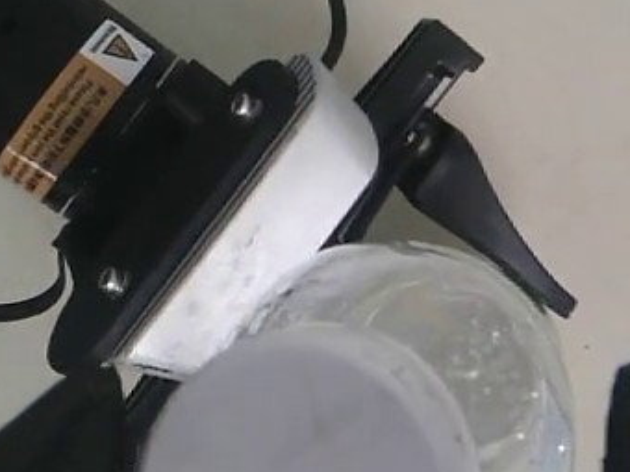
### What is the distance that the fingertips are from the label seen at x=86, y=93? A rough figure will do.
153 mm

